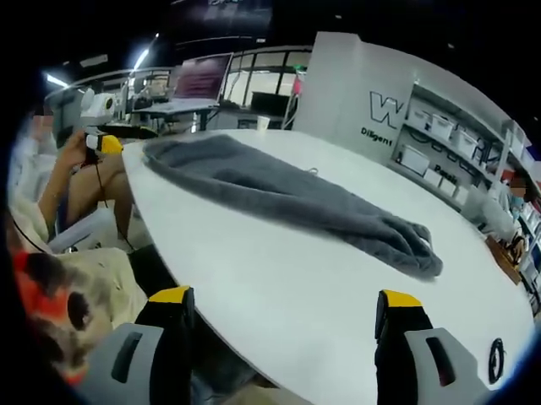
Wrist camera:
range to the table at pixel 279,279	7 in
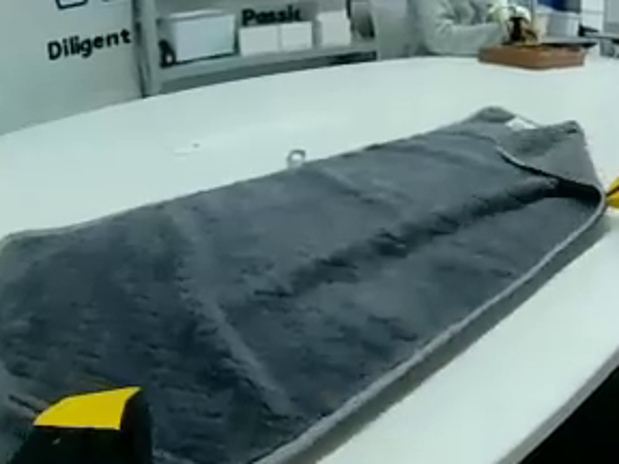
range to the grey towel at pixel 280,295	12 in
